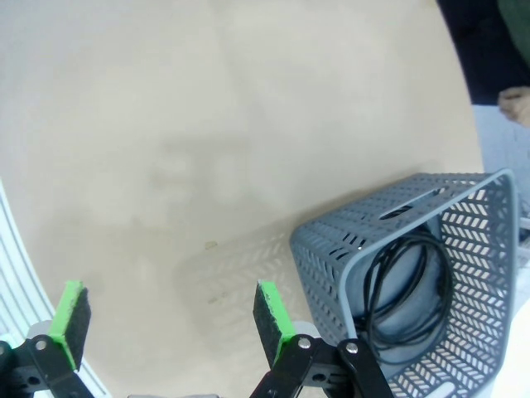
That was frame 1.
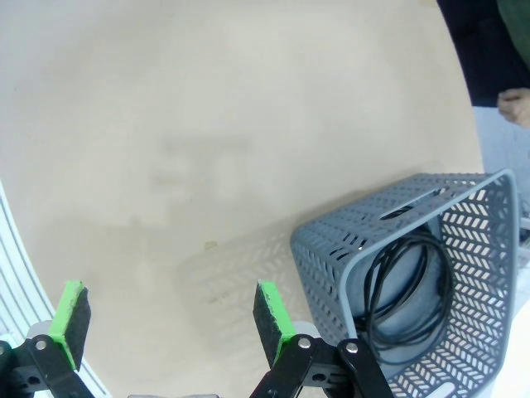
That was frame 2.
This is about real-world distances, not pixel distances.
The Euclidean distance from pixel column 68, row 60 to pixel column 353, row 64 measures 27.4cm.
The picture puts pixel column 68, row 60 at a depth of 22.0cm.
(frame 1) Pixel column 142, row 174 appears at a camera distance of 26.1cm.
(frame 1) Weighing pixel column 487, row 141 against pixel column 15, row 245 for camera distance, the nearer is pixel column 15, row 245.
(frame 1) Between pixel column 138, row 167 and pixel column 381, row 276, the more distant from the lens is pixel column 381, row 276.
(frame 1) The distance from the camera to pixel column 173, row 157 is 26.7cm.
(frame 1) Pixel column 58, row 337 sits 8.4cm from the camera.
